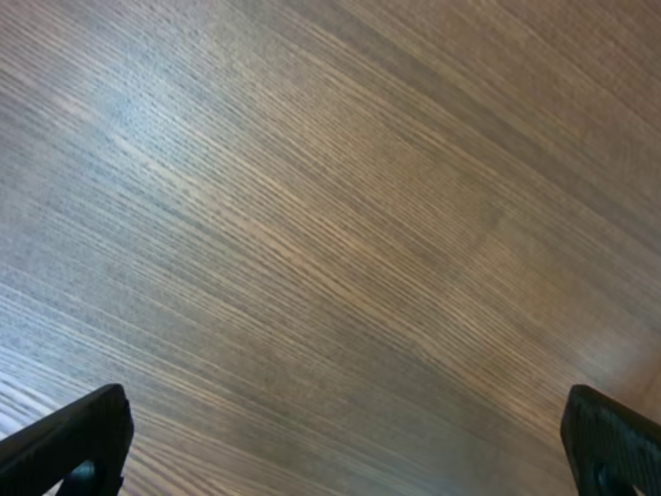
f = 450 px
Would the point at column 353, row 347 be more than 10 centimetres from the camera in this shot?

Yes

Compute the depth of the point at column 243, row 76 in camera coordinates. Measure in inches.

Its depth is about 9 inches.

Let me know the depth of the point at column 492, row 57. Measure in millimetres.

It's about 254 millimetres away.

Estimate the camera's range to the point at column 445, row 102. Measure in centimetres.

It's about 25 centimetres away.

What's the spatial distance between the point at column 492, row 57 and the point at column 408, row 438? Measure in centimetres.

~23 centimetres

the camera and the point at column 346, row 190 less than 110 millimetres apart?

No

